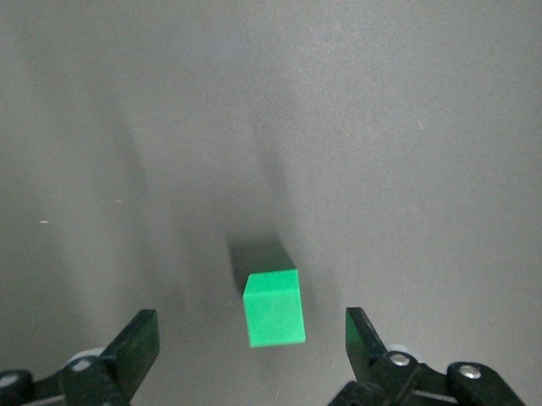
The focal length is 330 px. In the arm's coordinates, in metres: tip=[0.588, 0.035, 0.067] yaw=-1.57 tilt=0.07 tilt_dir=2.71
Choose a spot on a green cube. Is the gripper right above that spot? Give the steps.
Green cube: pixel (272, 296)
Where the gripper would land: (258, 298)
Gap right in the picture ≈ 0.008 m
Gap up in the picture ≈ 0.001 m
Picture right, in the arm's axes = (cos(yaw), sin(yaw)) = (cos(-1.57), sin(-1.57)) = (0.001, -1.000)
Picture up, in the arm's axes = (-sin(yaw), cos(yaw)) = (1.000, 0.001)
Move = gap right · picture right + gap up · picture up = 0.008 · (0.001, -1.000) + 0.001 · (1.000, 0.001) = (0.001, -0.008) m
Target = tip + move = (0.588, 0.035) + (0.001, -0.008) = (0.589, 0.027) m
Length of the move = √(0.001² + (-0.008)²) = 0.008 m
Lined up (within 0.02 m)? 0.008 < 0.02, so yes
